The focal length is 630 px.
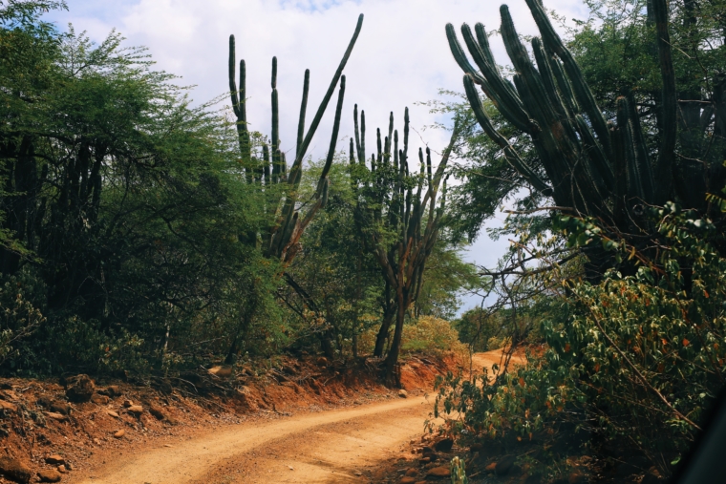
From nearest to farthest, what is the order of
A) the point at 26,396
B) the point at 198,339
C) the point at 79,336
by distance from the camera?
the point at 26,396
the point at 79,336
the point at 198,339

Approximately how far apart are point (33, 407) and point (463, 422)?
5.69 m

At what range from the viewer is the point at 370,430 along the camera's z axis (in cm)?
1148

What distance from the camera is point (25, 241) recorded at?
1052 centimetres

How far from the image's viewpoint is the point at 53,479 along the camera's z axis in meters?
7.07

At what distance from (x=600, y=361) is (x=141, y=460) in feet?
19.8

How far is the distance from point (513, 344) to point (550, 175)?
2625 mm

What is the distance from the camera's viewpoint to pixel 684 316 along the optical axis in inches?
188

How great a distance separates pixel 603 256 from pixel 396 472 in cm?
374

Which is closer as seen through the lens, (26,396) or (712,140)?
(712,140)

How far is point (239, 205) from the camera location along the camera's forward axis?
12.0 m

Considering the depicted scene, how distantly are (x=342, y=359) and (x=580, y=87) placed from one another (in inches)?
429

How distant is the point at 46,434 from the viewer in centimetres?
805

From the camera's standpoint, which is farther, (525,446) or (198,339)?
(198,339)

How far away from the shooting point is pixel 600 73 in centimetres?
1059

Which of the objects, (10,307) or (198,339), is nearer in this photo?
(10,307)

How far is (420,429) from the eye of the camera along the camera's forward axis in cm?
1180

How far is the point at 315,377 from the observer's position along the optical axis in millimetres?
15547

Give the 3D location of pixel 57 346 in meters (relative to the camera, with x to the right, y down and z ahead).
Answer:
(-4.97, 1.69, 10.30)

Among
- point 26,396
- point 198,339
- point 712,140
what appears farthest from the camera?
point 198,339

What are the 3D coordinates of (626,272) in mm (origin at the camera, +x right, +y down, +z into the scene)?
(2943, 342, 7082)

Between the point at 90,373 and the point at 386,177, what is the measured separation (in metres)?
10.1

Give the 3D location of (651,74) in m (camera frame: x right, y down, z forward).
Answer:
(4.39, -2.54, 9.62)
